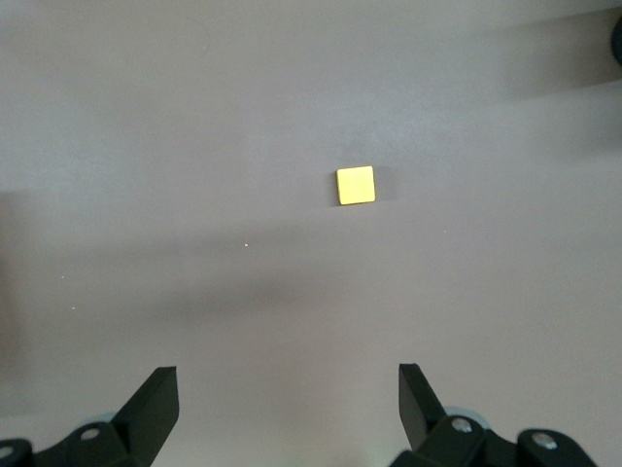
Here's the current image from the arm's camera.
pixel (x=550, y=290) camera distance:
593mm.
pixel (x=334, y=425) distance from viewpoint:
646mm.
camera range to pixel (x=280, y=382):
636mm.
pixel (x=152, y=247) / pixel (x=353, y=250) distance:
323mm.
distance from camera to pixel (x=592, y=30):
527mm.
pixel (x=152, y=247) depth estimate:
604mm.
